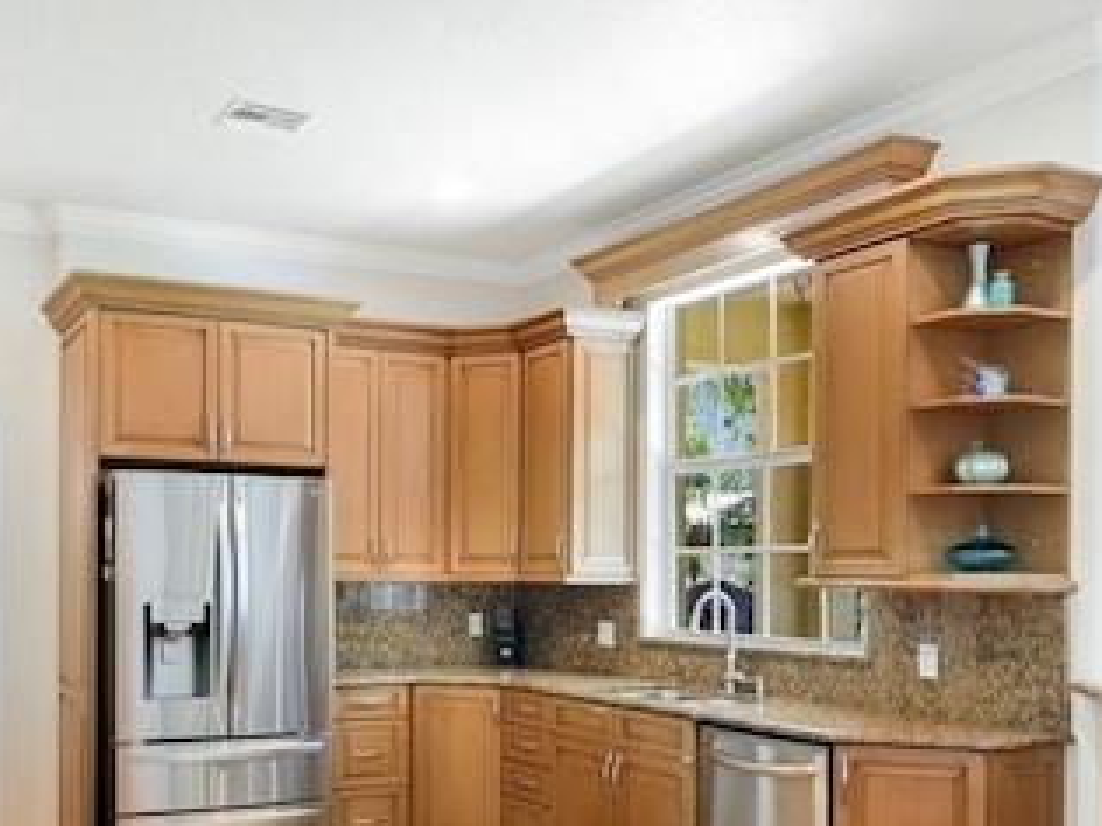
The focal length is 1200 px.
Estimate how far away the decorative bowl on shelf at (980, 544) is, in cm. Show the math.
Edge pixels: (943, 553), (1018, 553)
True size ~ 22.2 cm
Size in the image = 1018 - 943 = 75 px
Depth = focal length * true size / size in the image = 1200 * 22.2 / 75 = 355.2 cm
